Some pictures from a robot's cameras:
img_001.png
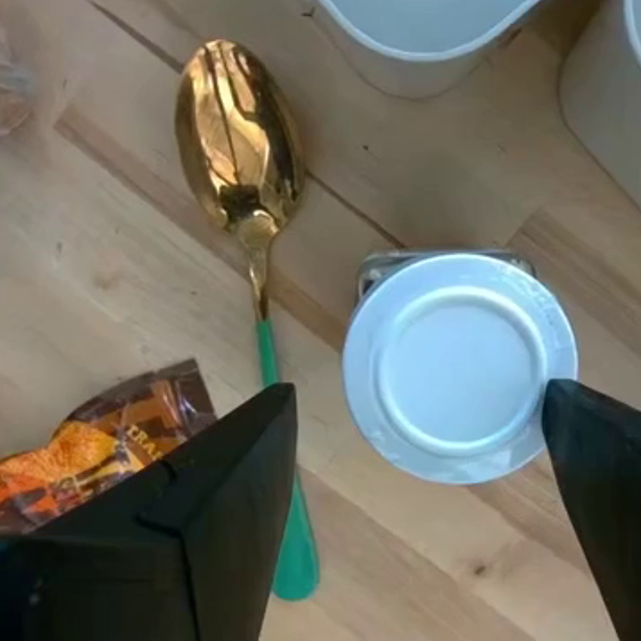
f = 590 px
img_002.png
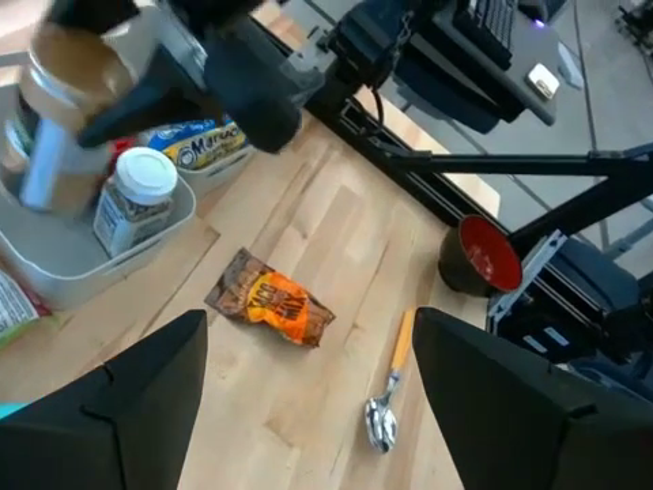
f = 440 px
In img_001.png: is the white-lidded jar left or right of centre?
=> right
